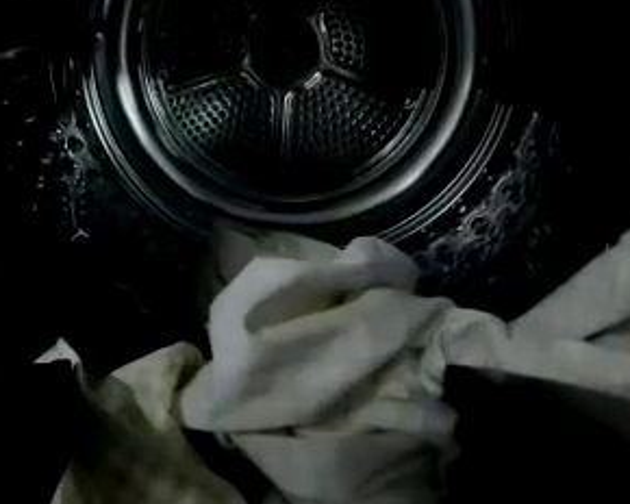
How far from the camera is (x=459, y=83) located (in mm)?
366

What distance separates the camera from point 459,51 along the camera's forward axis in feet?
1.16

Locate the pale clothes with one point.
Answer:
[324,366]

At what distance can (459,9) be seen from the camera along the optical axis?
0.33 m

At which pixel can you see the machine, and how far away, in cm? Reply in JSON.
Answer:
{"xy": [294, 40], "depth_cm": 39.0}

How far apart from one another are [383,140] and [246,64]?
217 millimetres

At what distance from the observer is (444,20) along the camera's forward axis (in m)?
0.35

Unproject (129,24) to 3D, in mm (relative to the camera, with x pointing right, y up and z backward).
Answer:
(-245, 310, -335)

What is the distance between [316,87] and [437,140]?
0.17 meters

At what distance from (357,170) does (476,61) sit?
204 mm

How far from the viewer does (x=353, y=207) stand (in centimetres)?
45.1

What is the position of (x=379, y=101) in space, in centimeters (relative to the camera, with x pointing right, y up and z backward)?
(9.1, 19.8, -41.3)

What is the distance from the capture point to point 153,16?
1.131 feet

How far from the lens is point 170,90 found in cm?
39.7

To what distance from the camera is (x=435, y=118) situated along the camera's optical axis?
39.5 centimetres

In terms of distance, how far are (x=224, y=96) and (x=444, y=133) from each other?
0.30 metres
